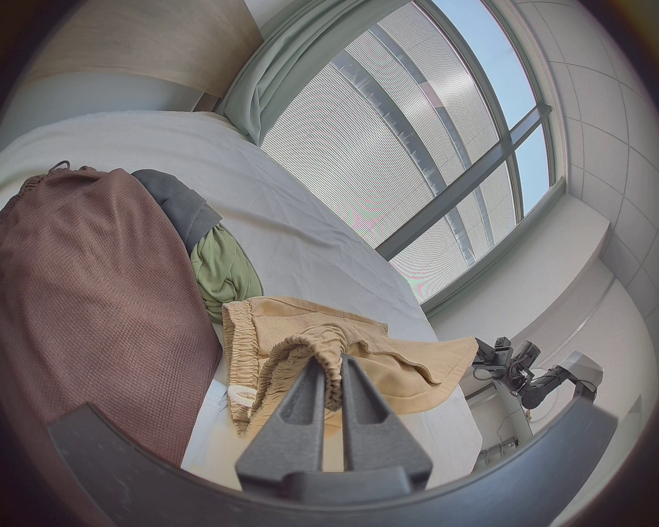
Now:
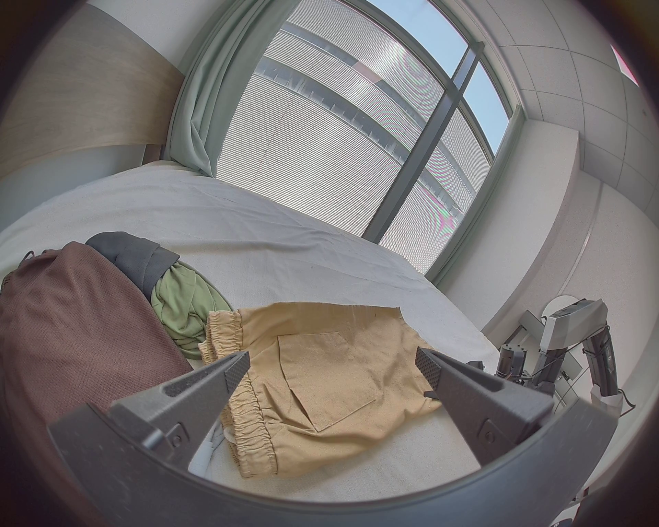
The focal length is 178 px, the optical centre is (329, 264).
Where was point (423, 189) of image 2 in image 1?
[446, 223]
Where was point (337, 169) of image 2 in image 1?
[375, 179]
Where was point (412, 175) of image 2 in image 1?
[442, 209]
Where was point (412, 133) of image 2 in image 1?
[454, 167]
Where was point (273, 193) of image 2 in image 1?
[308, 181]
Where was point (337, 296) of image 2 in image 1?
[346, 301]
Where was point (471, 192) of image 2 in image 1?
[490, 243]
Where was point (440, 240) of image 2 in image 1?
[445, 277]
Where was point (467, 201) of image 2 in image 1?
[484, 249]
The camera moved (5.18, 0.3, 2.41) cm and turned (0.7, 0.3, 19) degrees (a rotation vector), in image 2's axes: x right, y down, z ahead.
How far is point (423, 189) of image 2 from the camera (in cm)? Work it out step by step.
Match in image 1: (446, 223)
Lens distortion: too large to triangulate
Depth ≈ 136.4 cm
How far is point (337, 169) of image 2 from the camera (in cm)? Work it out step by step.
Match in image 1: (375, 179)
Lens distortion: too large to triangulate
Depth ≈ 115.3 cm
